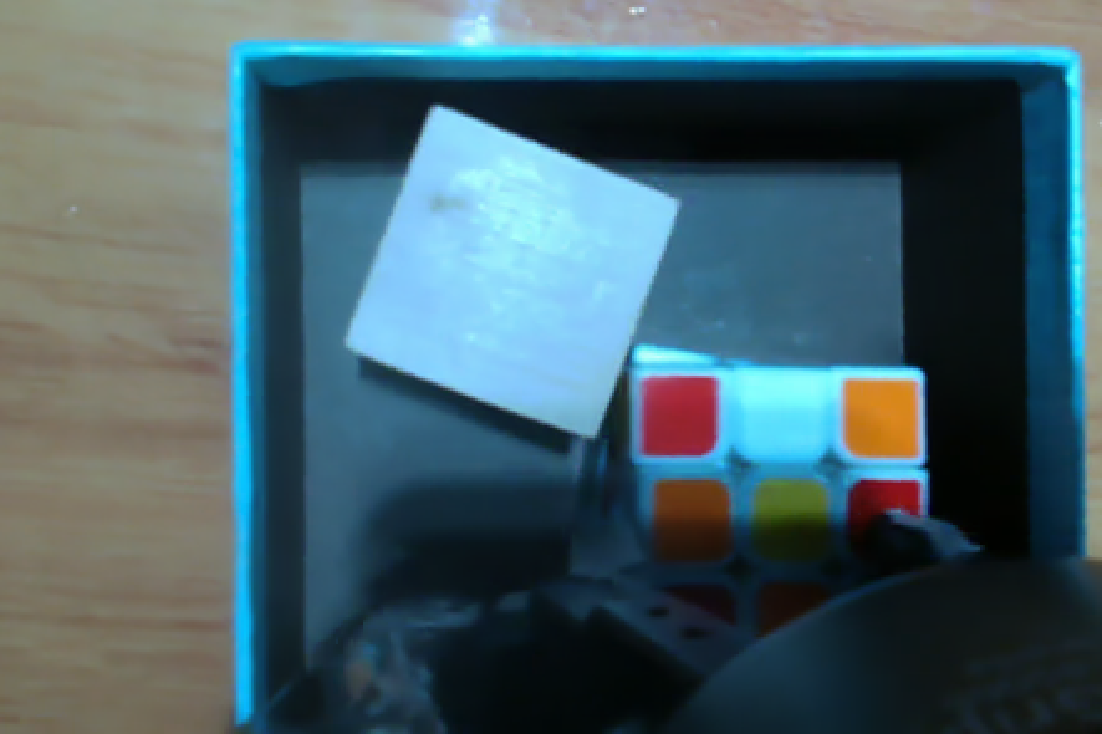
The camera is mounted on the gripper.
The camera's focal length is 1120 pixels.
What width must the gripper clear to close on the plain pale cube at pixel (511,267)? Reply in plain English.
To grasp the plain pale cube at pixel (511,267), the gripper must open about 49 millimeters.

Tell me the distance between the plain pale cube at pixel (511,267) and the puzzle cube at pixel (777,469). Reply in plain English.
The distance from the plain pale cube at pixel (511,267) to the puzzle cube at pixel (777,469) is 59 millimeters.

How far away does the plain pale cube at pixel (511,267) sit from the point where this was shot? Reply in plain English.
Relative to the camera, the plain pale cube at pixel (511,267) sits at a depth of 204 millimeters.

